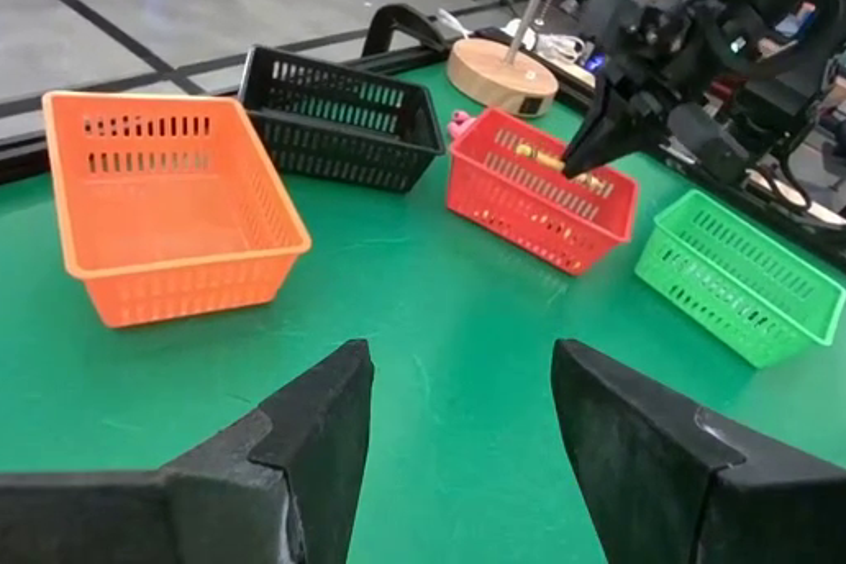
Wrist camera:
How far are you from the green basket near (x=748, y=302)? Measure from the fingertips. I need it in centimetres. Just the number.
38.9
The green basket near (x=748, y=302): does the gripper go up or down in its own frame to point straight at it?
down
